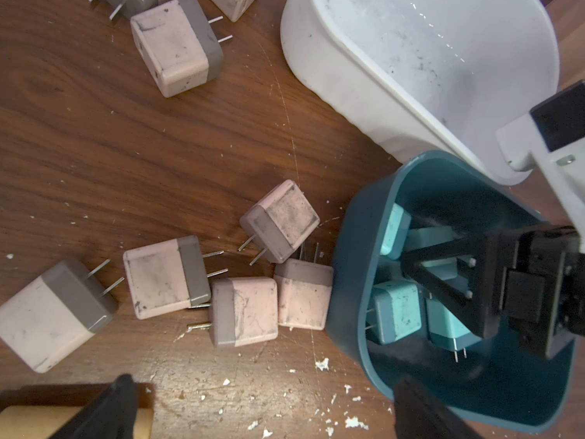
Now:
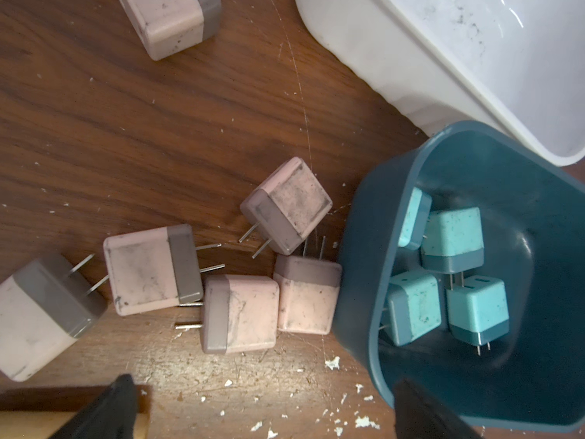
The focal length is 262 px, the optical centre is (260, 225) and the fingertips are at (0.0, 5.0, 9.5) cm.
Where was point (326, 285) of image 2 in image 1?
[320, 284]
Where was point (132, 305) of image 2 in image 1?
[150, 309]
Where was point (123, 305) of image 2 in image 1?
[142, 309]
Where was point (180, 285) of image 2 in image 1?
[191, 289]
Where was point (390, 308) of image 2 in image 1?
[376, 309]
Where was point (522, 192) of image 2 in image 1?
[485, 214]
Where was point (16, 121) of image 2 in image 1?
[46, 146]
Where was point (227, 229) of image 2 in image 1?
[227, 240]
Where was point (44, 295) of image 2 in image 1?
[67, 293]
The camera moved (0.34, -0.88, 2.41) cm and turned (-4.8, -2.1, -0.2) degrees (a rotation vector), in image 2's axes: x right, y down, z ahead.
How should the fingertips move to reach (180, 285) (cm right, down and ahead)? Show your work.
Same point in image 1: (191, 289)
Lens distortion: small, but non-square pixels can throw off triangulation
Estimated depth ≈ 14.2 cm
Right of the camera ≈ -4.3 cm
Down from the camera ≈ 3.0 cm
From the fingertips = (right, down, depth) - fingertips = (-4.3, 3.0, 14.2) - (0.0, 5.0, 9.5) = (-4.3, -2.0, 4.7) cm
Is that point where the fingertips would close? no
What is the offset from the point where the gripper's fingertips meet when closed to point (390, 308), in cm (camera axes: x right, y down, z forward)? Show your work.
Same point in image 1: (376, 309)
Lens distortion: small
Without the rotation = (376, 309) rotated by (4.8, 2.1, 0.2) degrees = (385, 287)
Shift in y = 287 - 308 = -21 px
Pixels from centre = 287 - 225 = 62 px
Depth = (focal length · move down - pixels from centre · move ahead) / shift = (262 · (-0.88) - 62 · 2.41) / (-21) = (-230.56 - 149.42) / (-21) = -379.98 / (-21) = 18.1 cm
Right of the camera ≈ 8.9 cm
Down from the camera ≈ 5.3 cm
From the fingertips = (right, down, depth) - fingertips = (8.9, 5.3, 18.1) - (0.0, 5.0, 9.5) = (8.9, 0.3, 8.6) cm
Is that point where the fingertips would close? no
